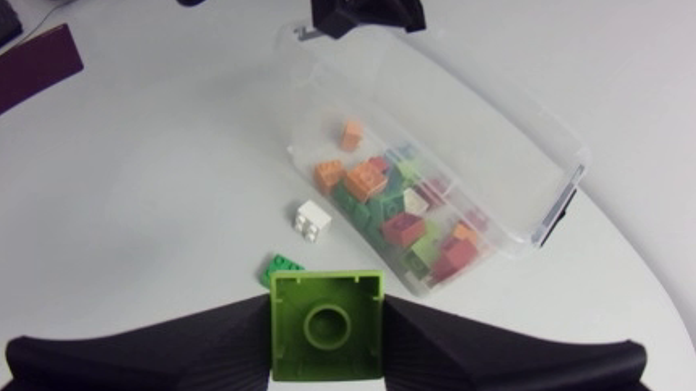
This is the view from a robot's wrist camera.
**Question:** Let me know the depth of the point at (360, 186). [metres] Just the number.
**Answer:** 0.345

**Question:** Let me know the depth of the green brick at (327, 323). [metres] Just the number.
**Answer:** 0.096

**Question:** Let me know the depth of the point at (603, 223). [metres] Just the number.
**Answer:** 0.515

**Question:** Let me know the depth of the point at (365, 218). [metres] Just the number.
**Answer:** 0.372

